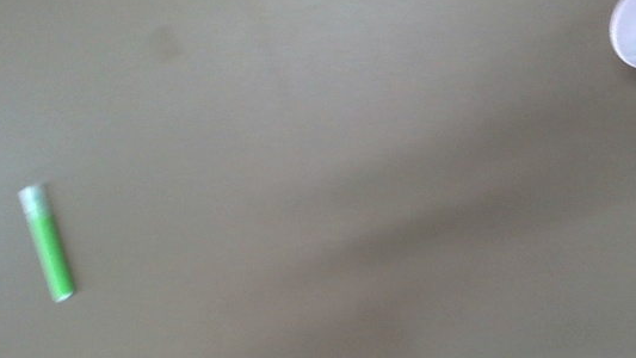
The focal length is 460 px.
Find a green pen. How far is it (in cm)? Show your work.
Position in the image: (32, 196)
Endpoints: (29, 186), (65, 298)
Size in the image = √((65 - 29)² + (298 - 186)²) = 118 px
Actual size ≈ 13.3 cm
Depth = focal length × actual size / size in the image = 460 × 13.3 / 118 = 51.8 cm
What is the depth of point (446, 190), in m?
0.49
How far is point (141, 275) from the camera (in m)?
0.53
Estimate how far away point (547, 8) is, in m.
0.44
